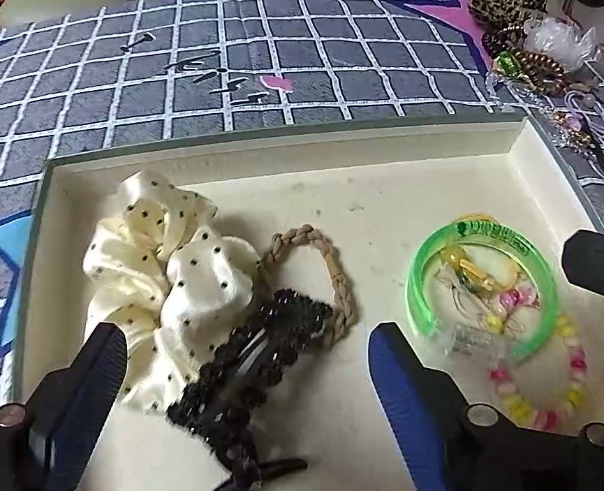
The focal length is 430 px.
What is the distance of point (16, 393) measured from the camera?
131 mm

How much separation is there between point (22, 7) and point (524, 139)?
2.236 ft

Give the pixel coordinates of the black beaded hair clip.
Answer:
(253,362)

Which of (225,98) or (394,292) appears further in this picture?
(225,98)

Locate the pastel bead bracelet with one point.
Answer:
(540,386)

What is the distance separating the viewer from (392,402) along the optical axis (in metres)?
0.098

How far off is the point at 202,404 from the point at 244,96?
0.208 meters

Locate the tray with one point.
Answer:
[533, 149]

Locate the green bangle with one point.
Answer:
[484, 292]

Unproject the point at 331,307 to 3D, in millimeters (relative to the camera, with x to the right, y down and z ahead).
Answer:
(13, 27, 187)

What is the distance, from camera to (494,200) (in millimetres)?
244

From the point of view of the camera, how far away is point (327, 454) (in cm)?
16.2

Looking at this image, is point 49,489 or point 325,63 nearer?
point 49,489

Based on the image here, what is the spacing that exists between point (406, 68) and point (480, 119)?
101 mm

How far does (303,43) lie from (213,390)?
27.7cm

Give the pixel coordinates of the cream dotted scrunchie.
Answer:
[166,285]

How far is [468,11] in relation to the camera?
391mm

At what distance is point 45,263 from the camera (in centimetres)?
17.3

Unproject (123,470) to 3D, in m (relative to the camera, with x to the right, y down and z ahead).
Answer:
(-0.070, 0.094, 0.149)

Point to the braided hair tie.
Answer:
(323, 260)

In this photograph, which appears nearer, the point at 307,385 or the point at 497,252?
the point at 307,385

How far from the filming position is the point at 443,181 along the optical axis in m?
0.247

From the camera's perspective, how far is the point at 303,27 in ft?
1.104
